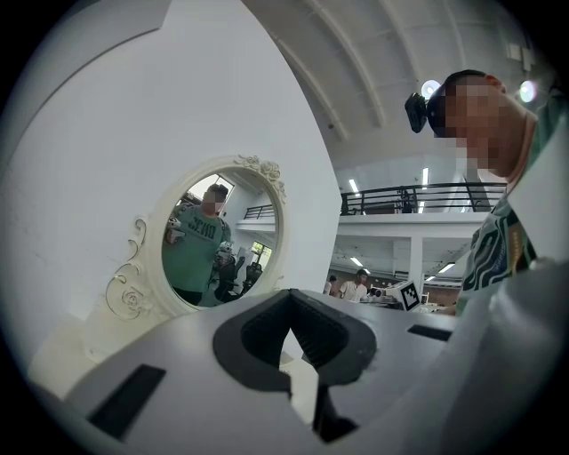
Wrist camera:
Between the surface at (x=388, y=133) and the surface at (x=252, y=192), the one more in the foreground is the surface at (x=252, y=192).
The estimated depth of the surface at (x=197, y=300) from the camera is 40.4 cm.
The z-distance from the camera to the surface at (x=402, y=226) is 226.3 cm.
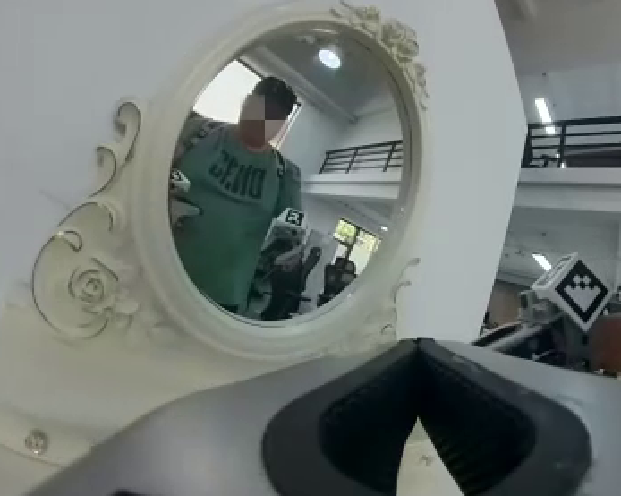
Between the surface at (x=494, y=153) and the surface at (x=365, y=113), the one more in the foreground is the surface at (x=365, y=113).
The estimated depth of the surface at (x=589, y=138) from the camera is 196.1 cm.
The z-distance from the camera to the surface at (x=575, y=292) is 18.9 cm.
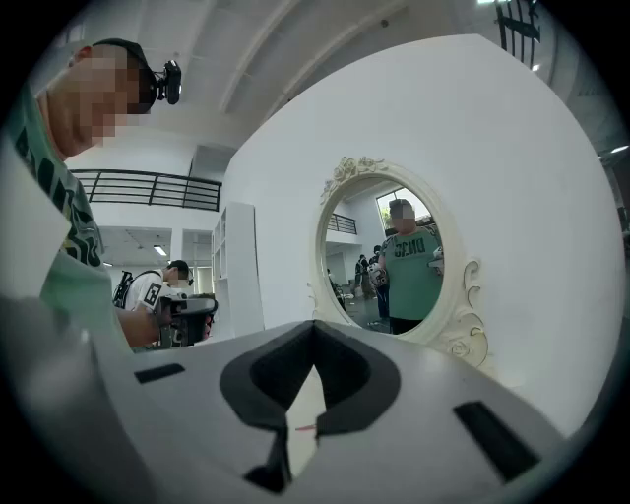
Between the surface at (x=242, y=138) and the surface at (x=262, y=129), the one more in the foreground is the surface at (x=262, y=129).
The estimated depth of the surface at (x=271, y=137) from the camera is 111.2 cm.
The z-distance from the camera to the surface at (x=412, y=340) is 33.7 cm.
